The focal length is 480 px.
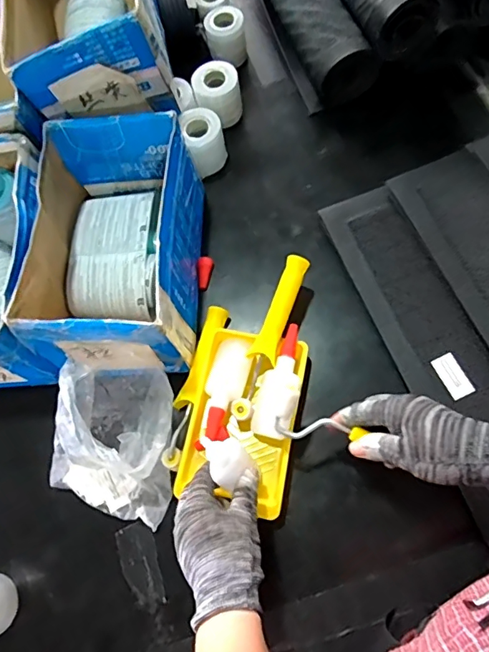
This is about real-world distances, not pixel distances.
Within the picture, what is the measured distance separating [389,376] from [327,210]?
0.230 metres

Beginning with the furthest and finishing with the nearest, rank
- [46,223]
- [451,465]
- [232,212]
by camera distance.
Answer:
[232,212]
[46,223]
[451,465]

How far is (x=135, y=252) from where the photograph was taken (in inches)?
23.91

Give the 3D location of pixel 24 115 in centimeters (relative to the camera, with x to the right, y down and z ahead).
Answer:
(-25.1, -24.0, 55.2)

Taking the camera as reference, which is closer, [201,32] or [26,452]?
[26,452]

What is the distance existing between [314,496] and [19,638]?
357 millimetres

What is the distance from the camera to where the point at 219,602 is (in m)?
0.386

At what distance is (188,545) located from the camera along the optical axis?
1.404ft

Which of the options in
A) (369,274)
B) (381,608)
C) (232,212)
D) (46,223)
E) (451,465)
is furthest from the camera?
(232,212)

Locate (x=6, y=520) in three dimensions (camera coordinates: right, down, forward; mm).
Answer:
(-284, 232, 578)

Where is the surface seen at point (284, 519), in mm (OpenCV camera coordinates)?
(44, 214, 535)

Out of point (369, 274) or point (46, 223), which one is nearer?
point (46, 223)

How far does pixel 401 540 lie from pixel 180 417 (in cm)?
27.7

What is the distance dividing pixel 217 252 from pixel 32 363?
0.273 m

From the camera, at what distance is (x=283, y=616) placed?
0.506 metres

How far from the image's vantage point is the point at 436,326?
57.4cm

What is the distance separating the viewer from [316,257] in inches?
24.76

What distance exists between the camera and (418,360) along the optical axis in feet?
1.859

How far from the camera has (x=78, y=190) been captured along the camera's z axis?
65.3 centimetres

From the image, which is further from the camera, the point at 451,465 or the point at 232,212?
the point at 232,212

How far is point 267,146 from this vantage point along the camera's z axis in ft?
2.279

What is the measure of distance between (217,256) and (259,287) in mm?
74

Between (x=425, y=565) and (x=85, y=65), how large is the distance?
2.138 feet
